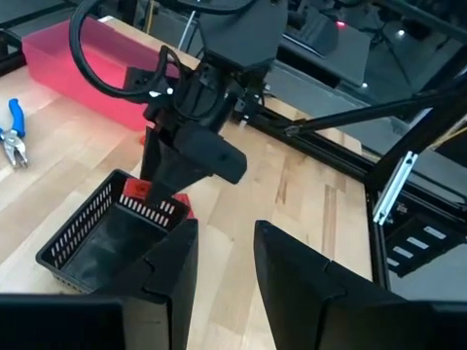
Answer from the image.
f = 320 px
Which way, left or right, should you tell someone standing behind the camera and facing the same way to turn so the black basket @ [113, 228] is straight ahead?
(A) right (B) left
B
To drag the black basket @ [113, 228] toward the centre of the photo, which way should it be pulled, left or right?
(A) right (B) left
A
